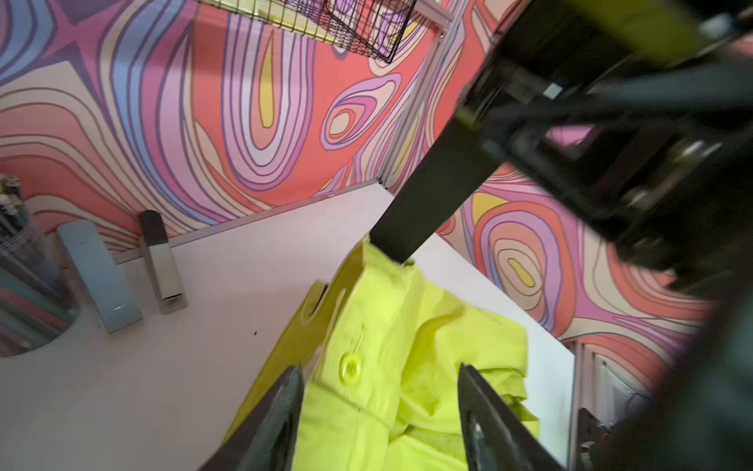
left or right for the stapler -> left
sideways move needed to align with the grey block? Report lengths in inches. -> left by 13.7
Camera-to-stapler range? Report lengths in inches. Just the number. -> 15.0
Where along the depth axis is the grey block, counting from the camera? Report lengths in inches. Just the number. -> 12.8
